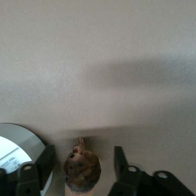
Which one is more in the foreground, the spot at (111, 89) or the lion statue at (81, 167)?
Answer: The lion statue at (81, 167).
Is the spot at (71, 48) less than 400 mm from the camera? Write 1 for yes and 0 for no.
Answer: 1
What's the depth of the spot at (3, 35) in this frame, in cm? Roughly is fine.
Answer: Approximately 18 cm.
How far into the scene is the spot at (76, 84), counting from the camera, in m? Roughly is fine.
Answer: Approximately 0.19 m.
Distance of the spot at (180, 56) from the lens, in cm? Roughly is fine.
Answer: Approximately 18 cm.
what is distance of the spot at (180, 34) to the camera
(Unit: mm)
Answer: Approximately 174 mm.
